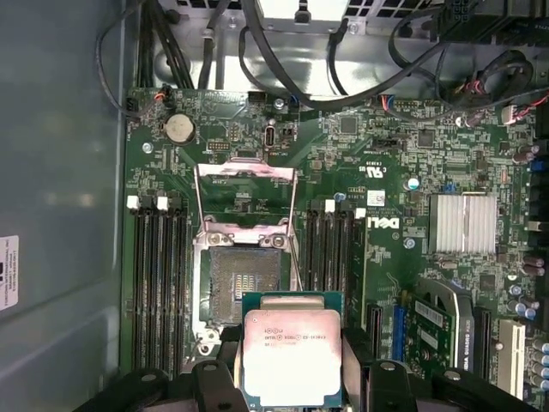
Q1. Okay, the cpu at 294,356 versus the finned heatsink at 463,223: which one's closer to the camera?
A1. The cpu

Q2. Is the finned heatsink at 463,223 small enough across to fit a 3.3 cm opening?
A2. No

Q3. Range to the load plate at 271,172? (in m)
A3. 0.203 m

